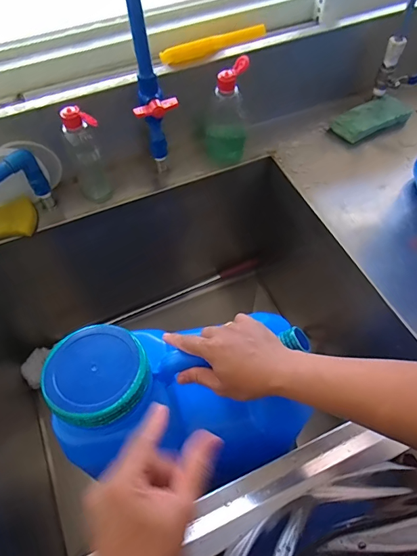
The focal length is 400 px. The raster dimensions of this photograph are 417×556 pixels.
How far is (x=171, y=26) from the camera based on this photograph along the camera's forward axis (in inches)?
27.58

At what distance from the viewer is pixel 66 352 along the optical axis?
46.9 cm

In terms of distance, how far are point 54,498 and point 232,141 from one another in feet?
2.50

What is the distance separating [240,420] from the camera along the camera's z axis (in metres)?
0.49

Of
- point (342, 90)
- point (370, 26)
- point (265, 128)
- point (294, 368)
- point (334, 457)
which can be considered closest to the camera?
point (294, 368)

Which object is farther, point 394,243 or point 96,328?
point 394,243

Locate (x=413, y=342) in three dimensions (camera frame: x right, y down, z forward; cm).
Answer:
(28.3, 8.9, 54.6)

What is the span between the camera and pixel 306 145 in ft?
2.47

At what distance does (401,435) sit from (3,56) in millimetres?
745

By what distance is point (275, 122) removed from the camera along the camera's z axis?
961mm

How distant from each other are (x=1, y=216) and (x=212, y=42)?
0.44 meters

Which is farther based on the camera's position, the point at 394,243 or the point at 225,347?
the point at 394,243

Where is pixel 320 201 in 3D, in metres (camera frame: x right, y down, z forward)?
(0.187, -0.127, 0.661)

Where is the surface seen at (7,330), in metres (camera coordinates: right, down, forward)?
(-0.433, 0.113, 0.856)

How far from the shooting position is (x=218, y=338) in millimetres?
440

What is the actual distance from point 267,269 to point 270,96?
40.8 cm

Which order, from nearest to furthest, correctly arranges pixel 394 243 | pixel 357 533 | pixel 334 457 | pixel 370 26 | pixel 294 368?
pixel 357 533
pixel 294 368
pixel 334 457
pixel 394 243
pixel 370 26

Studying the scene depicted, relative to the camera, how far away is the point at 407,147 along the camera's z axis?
0.79 meters

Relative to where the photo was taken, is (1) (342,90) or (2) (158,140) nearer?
(2) (158,140)

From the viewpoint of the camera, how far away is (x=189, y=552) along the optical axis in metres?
0.38

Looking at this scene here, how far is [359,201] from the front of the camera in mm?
660

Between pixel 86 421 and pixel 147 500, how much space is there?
0.511 feet

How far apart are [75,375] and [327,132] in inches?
25.26
